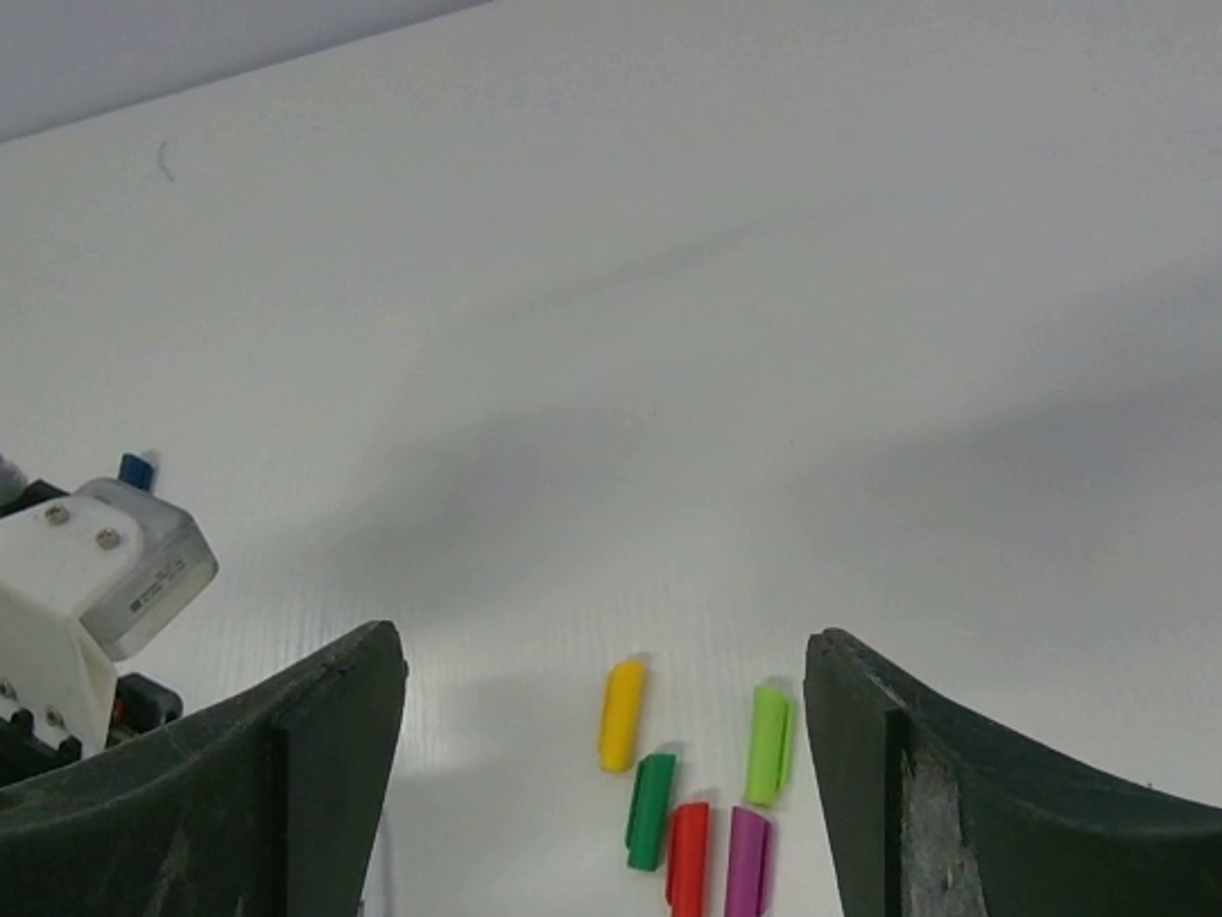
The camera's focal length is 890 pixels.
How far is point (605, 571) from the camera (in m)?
0.368
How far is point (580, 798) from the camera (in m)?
0.336
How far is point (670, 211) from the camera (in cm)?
42.9
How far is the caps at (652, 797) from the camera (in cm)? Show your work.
True span: about 4.2 cm
Opposite edges: (640, 870), (660, 752)
Apparent span = sqrt((660 - 640)^2 + (870 - 752)^2) = 120 px
Distance from the camera = focal length * true span / apparent span = 890 * 4.2 / 120 = 31.1 cm
